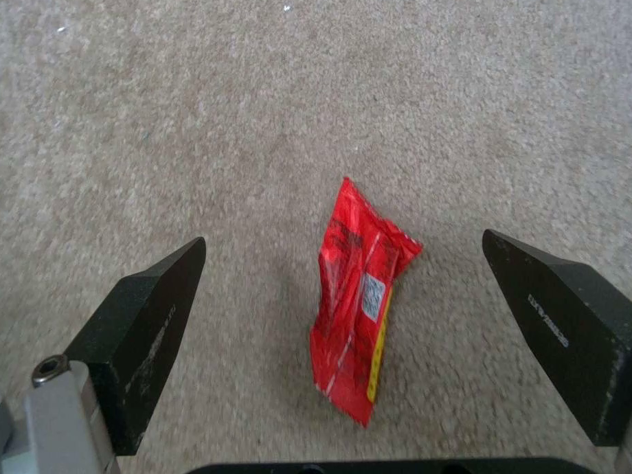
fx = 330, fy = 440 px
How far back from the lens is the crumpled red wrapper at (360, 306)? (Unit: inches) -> 5.7 inches
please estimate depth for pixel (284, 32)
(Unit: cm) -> 19.8 centimeters
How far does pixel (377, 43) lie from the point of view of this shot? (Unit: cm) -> 19.1 centimeters
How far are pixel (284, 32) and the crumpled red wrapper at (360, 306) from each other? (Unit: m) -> 0.132 meters
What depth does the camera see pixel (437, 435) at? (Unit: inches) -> 5.6 inches
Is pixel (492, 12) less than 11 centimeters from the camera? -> no
